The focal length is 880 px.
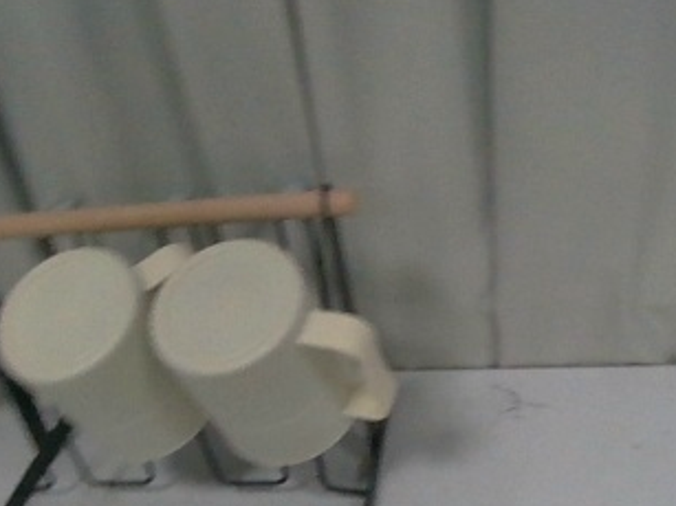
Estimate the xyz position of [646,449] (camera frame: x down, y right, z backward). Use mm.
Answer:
(114, 179, -497)

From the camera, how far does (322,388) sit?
1.375ft

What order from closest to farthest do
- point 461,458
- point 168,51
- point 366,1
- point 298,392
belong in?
point 298,392
point 366,1
point 168,51
point 461,458

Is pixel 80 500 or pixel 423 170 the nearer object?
pixel 423 170

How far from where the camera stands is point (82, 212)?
1.561ft

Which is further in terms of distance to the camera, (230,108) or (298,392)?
(230,108)

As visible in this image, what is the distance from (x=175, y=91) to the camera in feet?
1.629

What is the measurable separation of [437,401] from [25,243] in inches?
10.71

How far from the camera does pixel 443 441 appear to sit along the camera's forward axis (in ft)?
1.736

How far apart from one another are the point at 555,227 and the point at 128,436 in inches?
10.29

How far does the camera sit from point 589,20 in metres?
0.428

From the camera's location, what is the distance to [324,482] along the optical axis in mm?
491

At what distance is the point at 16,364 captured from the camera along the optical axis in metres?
0.410

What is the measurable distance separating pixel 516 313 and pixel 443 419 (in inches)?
3.17

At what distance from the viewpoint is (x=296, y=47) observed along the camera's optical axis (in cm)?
45.9

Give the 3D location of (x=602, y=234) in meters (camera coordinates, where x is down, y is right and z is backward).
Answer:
(-0.010, 0.149, -0.497)

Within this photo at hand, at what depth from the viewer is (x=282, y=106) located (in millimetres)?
477

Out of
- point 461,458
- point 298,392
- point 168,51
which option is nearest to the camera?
point 298,392

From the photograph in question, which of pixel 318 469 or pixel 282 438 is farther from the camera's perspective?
pixel 318 469

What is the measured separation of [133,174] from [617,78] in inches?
10.83

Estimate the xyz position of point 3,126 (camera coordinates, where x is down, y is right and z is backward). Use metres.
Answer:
(-0.076, -0.202, -0.541)

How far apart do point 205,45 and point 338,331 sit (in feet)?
0.563

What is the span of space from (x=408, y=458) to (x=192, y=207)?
197 millimetres
